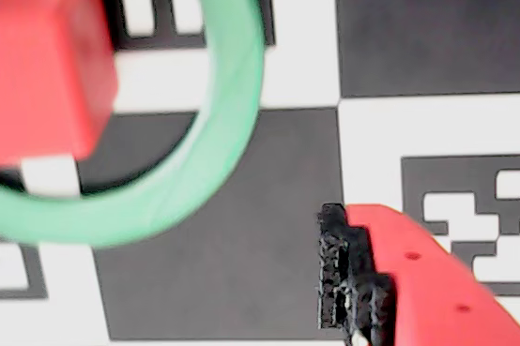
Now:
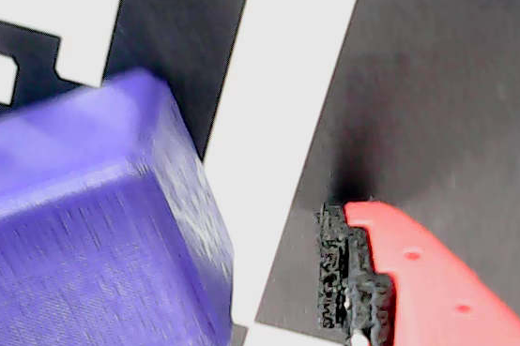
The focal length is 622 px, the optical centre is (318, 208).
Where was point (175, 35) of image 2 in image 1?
out of view
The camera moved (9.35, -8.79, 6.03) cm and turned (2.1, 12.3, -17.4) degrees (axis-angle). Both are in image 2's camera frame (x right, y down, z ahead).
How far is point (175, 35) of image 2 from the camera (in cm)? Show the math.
In image 1: out of view, so can't triangulate
Depth by eye ~ 12.8 cm
